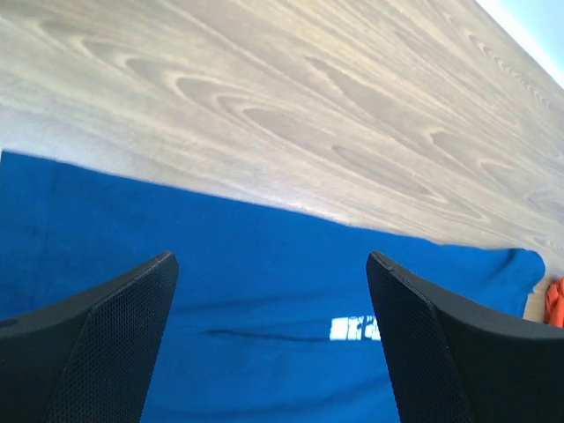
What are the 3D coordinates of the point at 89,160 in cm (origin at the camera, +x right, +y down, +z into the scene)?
(-12.9, -3.6, 22.6)

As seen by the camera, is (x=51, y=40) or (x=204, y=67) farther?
(x=204, y=67)

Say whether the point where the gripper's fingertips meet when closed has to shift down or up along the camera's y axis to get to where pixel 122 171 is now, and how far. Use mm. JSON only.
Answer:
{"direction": "up", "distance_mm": 49}

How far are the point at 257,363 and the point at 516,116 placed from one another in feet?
1.75

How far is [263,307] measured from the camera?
11.22 inches

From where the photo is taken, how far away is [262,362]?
281 mm

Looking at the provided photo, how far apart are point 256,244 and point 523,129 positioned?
50.2 cm

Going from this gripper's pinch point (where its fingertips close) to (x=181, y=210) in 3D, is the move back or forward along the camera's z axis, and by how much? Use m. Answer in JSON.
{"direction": "forward", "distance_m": 0.106}

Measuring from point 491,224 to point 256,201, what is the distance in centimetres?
36.1

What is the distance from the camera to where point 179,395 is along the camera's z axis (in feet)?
0.81

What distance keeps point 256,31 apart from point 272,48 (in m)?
0.02

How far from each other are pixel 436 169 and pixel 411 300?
0.36 metres

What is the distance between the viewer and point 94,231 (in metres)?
0.22

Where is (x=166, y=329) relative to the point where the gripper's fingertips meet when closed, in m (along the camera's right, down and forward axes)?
(-0.077, 0.062, 0.094)

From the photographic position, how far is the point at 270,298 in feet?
0.95

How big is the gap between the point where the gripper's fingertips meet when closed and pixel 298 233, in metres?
0.16

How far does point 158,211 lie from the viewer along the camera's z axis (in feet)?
0.81

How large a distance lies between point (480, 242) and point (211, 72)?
39.7 cm

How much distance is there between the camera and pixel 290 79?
312 millimetres

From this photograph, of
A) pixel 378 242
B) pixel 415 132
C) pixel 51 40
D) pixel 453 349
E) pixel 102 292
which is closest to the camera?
pixel 453 349

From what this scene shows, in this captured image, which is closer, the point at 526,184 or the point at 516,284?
the point at 516,284

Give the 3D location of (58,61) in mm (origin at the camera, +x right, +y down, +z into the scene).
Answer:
(-146, -100, 220)

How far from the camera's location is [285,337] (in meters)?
0.29

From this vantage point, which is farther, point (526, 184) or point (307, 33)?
point (526, 184)

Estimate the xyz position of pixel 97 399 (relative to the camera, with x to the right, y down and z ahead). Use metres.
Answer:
(-0.048, 0.047, 0.087)

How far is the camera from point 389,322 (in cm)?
11.9

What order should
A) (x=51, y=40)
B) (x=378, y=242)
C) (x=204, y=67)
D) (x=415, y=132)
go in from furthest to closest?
(x=415, y=132)
(x=378, y=242)
(x=204, y=67)
(x=51, y=40)
